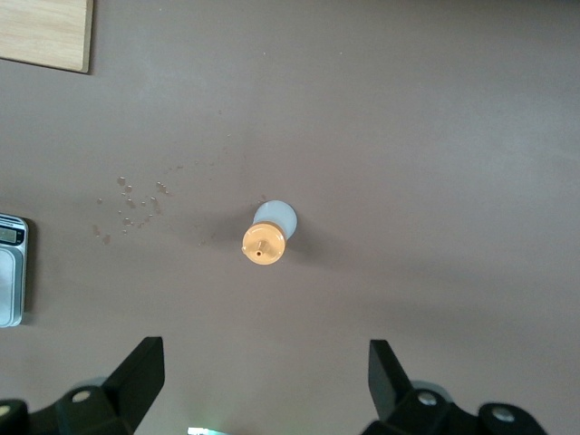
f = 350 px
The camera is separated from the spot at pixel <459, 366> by 62.1 cm.
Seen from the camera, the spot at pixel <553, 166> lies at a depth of 55.4 cm.
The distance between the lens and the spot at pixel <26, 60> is 55.2 cm.
